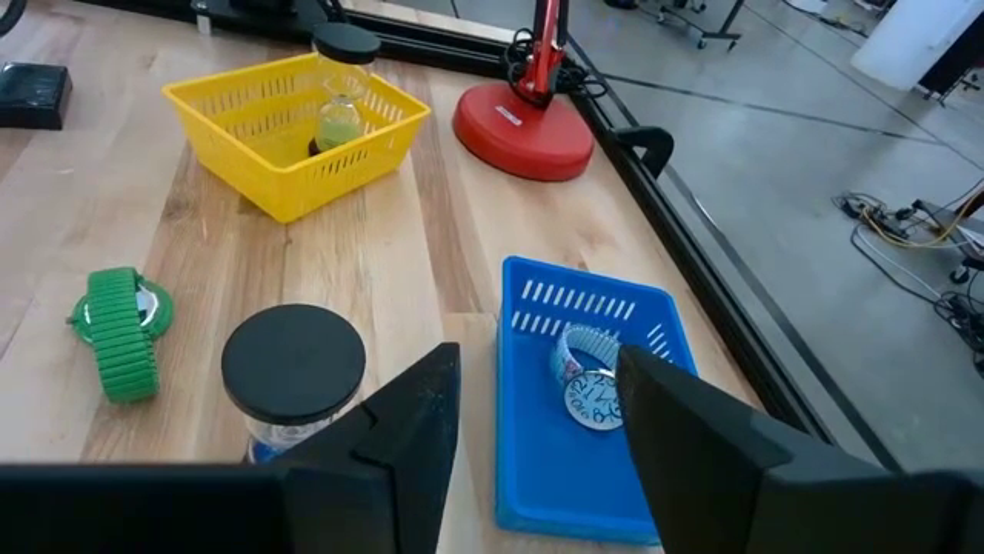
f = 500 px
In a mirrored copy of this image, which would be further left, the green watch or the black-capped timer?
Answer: the black-capped timer
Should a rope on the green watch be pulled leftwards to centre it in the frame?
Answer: no
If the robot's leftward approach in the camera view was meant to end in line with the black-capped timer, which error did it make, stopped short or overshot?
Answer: stopped short
